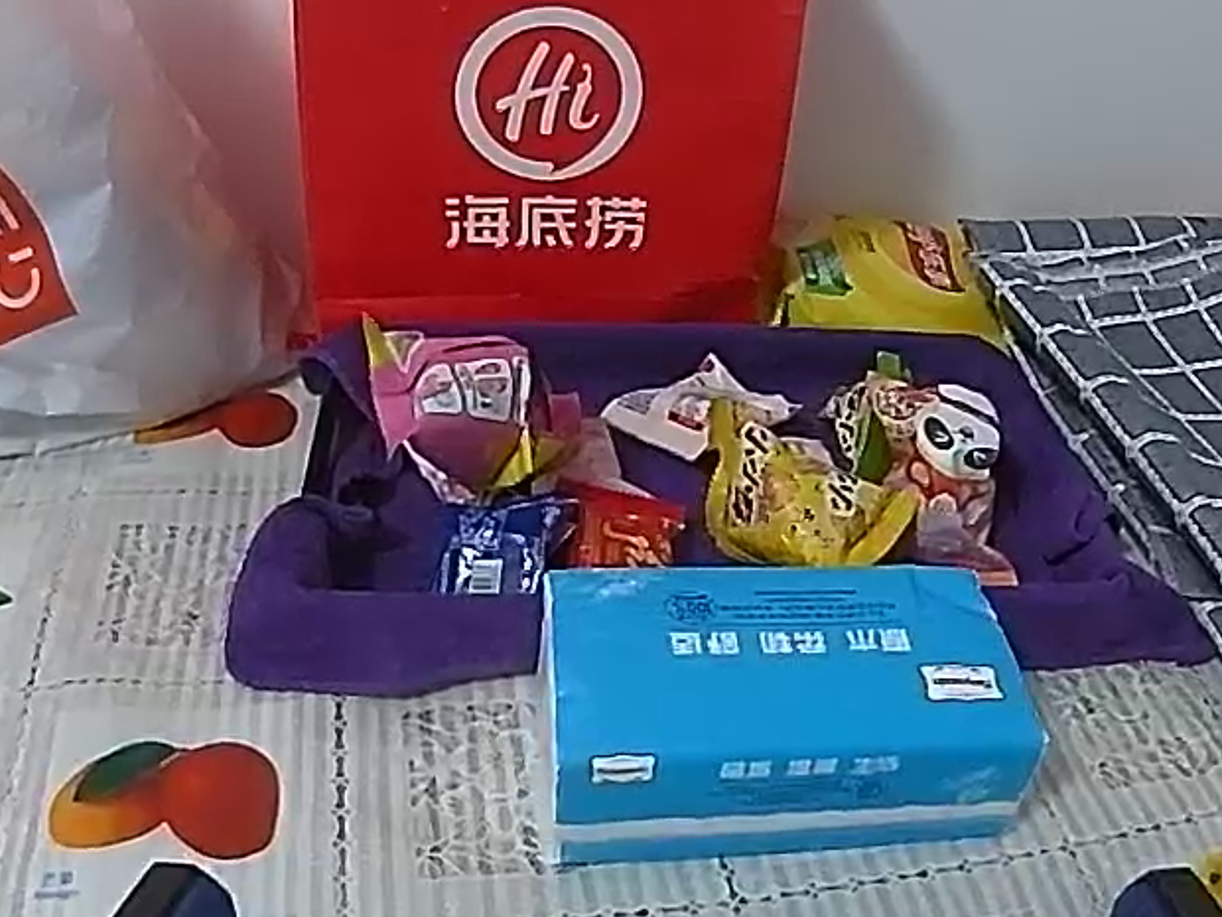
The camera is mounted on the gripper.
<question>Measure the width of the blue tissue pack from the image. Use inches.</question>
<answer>3.7</answer>
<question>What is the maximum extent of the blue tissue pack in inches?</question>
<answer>6.0</answer>
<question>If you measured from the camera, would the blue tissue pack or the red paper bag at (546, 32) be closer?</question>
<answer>blue tissue pack</answer>
